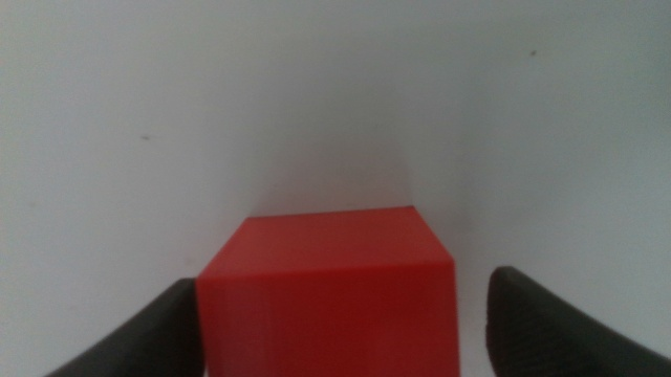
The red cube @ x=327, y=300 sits 1 in from the gripper's fingertips.
